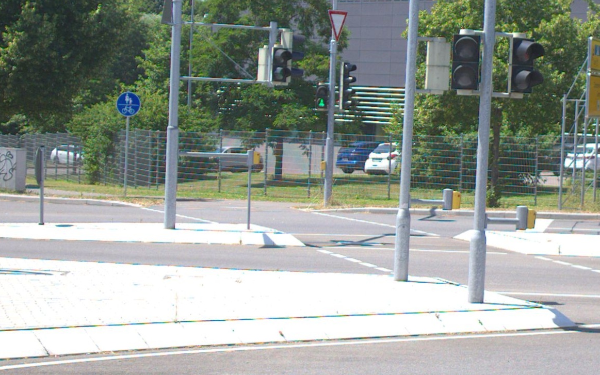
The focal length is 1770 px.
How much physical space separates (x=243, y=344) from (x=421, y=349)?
4.93 feet

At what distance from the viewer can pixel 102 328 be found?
13535mm

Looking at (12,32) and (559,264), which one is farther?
(12,32)

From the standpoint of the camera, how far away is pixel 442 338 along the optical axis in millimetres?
15574

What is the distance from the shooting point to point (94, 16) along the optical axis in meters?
51.5

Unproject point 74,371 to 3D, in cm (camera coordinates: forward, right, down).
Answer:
(1205, -153, 124)

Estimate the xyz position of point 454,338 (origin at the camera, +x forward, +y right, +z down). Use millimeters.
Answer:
(15608, 1368, 1329)

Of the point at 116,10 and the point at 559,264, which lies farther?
the point at 116,10

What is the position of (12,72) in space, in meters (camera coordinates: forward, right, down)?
(51.46, -8.32, -3.30)

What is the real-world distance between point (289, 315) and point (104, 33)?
121 ft

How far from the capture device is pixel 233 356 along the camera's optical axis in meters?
13.4

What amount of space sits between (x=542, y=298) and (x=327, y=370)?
7810 millimetres

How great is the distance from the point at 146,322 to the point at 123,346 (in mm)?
804

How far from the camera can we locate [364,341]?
1509cm

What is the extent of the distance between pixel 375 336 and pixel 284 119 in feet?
156

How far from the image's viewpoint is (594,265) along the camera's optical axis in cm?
2512

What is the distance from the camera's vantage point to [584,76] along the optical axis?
43.5m

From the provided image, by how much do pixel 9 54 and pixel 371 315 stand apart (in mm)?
35216

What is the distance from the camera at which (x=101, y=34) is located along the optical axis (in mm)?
51605

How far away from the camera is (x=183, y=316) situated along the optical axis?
14.7 m
